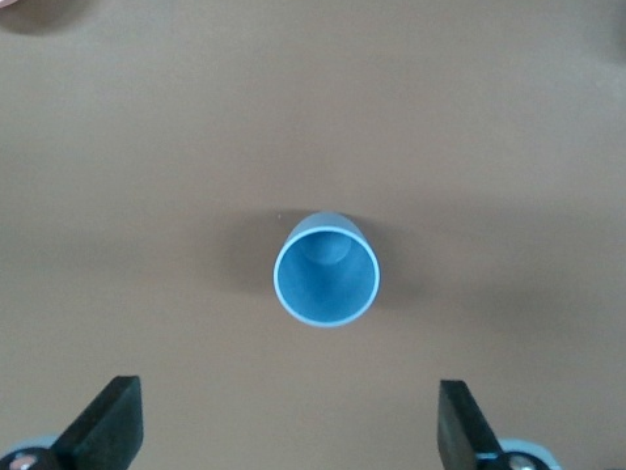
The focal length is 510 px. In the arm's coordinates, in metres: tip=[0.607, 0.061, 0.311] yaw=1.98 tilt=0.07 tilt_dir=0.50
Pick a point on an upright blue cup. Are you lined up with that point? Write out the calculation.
Upright blue cup: pixel (328, 270)
Going straight down, the gripper lands at: (309, 230)
Gap right in the image ≈ 0.015 m
Gap up in the image ≈ -0.056 m
Image right, in the arm's axes = (cos(yaw), sin(yaw)) = (cos(1.98), sin(1.98)) = (-0.398, 0.917)
Image up, in the arm's axes = (-sin(yaw), cos(yaw)) = (-0.917, -0.398)
Move = gap right × image right + gap up × image up = 0.015 × (-0.398, 0.917) + (-0.056) × (-0.917, -0.398) = (0.045, 0.036) m
New position = tip + move = (0.607, 0.061) + (0.045, 0.036) = (0.652, 0.097) m
Distance to move = √(0.045² + 0.036²) = 0.058 m
Lined up (within 0.02 m)? 0.058 ≥ 0.02, so no
